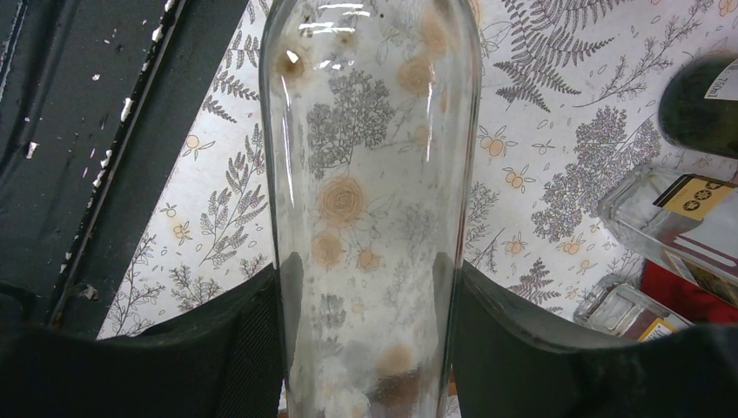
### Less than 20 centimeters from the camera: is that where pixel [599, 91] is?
No

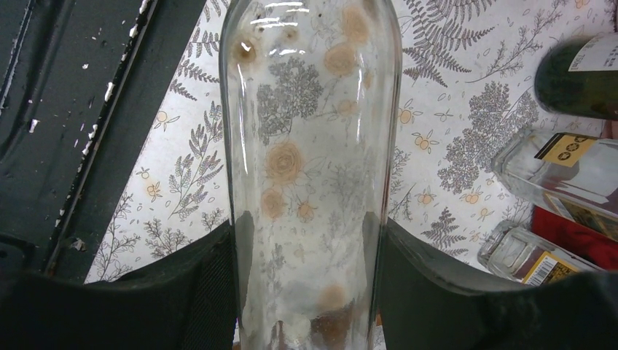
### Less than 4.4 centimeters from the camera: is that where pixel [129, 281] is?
No

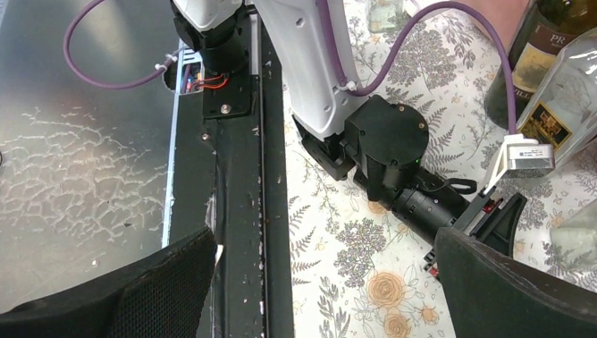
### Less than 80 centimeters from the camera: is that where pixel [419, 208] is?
Yes

